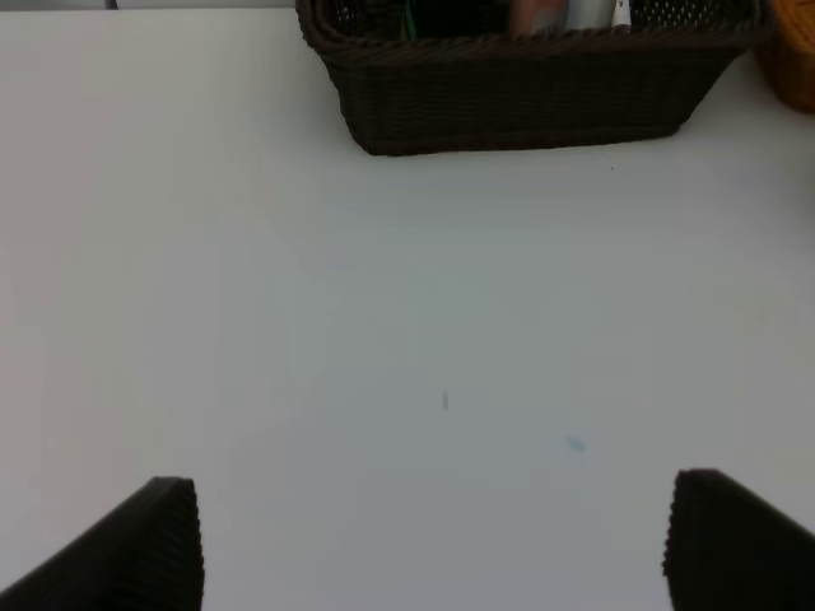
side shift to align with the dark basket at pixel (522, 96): 6.7 centimeters right.
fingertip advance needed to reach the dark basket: 40.1 centimeters.
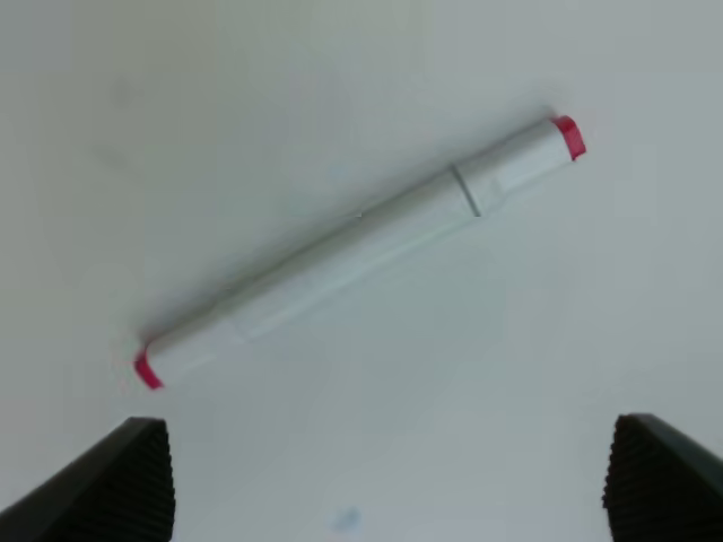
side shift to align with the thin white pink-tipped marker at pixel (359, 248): 0.5 centimeters left.
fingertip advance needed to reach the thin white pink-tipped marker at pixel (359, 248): 11.5 centimeters.
